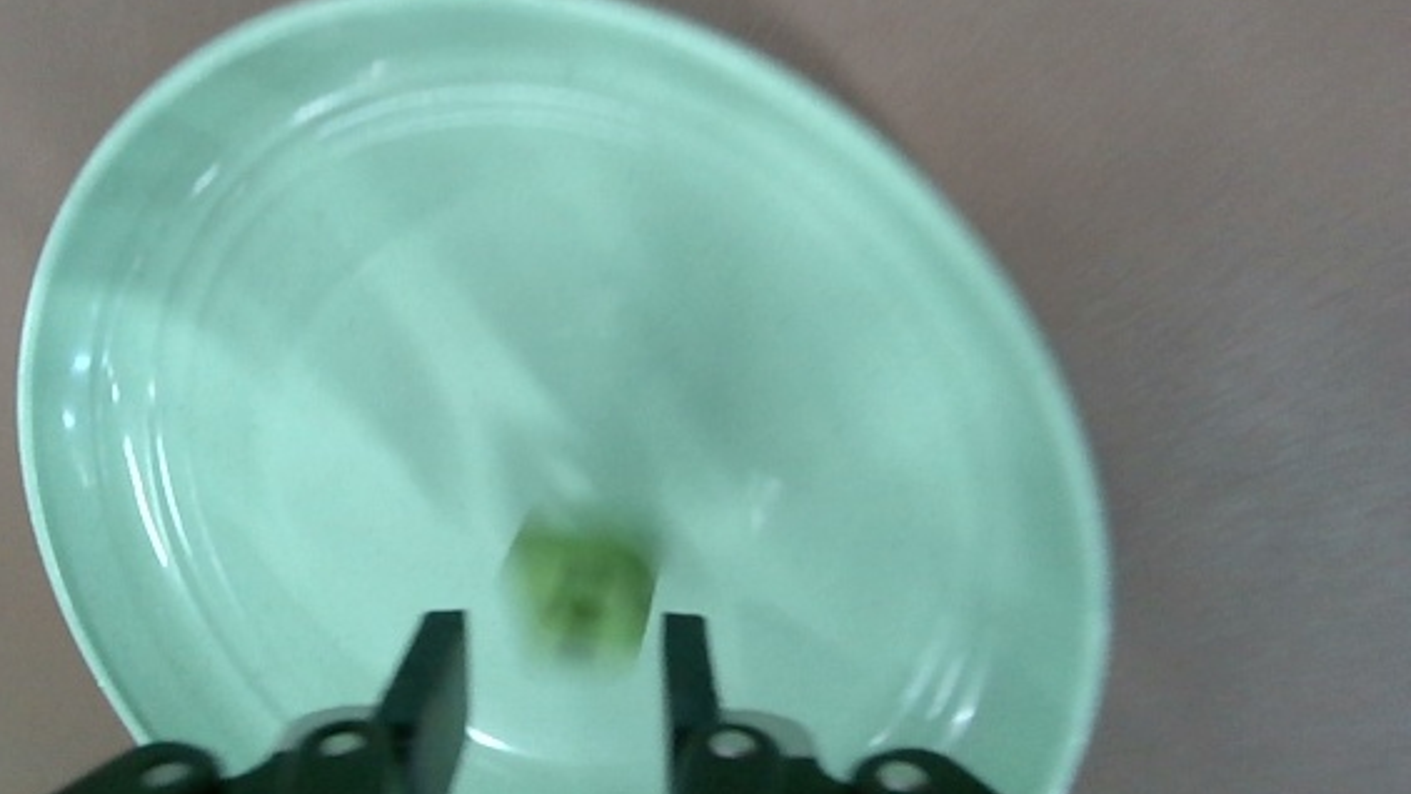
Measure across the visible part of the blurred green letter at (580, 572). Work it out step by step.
Real span ≈ 2.8 cm
Edges: (562, 656), (595, 508)
Span in pixels = sqrt((595 - 562)^2 + (656 - 508)^2) = 152 px
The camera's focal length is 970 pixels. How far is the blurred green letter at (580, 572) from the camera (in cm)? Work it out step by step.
Depth = focal length * real span / span in pixels = 970 * 2.8 / 152 = 17.9 cm
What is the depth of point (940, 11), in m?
0.147
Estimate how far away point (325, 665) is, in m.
0.217
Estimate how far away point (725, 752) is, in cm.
11.6
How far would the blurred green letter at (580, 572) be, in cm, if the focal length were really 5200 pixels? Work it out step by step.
Depth = focal length * real span / span in pixels = 5200 * 2.8 / 152 = 95.8 cm
